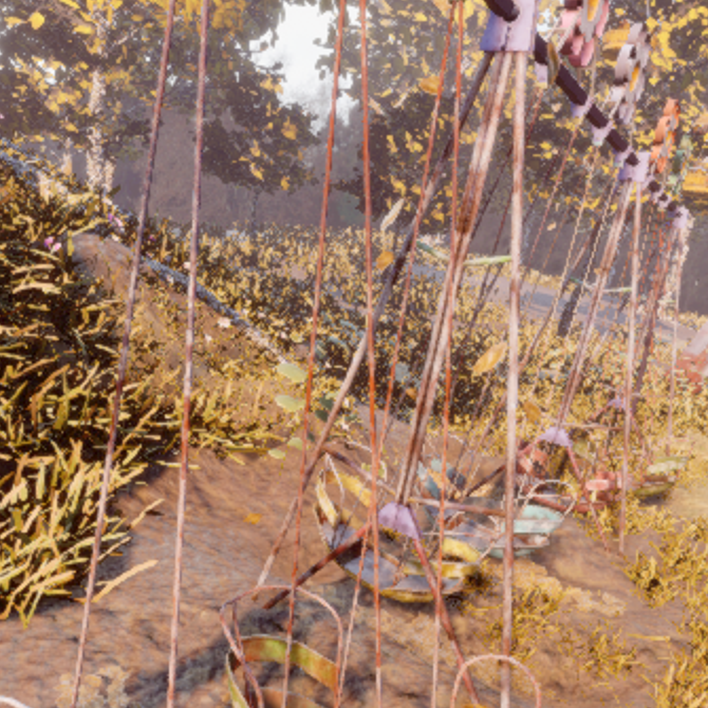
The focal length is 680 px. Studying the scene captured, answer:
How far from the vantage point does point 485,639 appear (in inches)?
337

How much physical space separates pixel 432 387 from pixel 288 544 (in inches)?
201

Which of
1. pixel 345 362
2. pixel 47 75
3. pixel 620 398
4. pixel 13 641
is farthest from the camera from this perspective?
pixel 47 75

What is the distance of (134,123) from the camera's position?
143 ft

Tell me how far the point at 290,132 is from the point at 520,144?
4420cm

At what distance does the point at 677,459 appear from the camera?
1500cm

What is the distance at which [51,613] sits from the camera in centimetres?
646

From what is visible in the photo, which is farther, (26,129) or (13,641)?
(26,129)

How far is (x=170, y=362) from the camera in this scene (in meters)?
12.8

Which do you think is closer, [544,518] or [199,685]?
[199,685]

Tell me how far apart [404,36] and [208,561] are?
66.3 metres

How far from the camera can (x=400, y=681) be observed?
6614 millimetres

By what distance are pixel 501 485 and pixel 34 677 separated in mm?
11265

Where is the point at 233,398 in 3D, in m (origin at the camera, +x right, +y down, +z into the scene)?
(-2.35, 0.91, 12.90)

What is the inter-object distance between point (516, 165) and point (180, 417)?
23.5ft

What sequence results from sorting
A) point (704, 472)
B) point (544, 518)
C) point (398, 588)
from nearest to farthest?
point (398, 588)
point (544, 518)
point (704, 472)

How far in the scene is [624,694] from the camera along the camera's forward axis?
7.79 m

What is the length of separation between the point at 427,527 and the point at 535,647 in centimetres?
380

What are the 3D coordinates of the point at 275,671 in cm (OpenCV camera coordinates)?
(-82, 330, 663)

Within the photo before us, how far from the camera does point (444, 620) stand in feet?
20.6

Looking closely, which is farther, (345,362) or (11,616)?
(345,362)

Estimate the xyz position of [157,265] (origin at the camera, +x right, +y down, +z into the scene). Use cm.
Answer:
(-432, -185, 1481)

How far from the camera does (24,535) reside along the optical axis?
6565mm
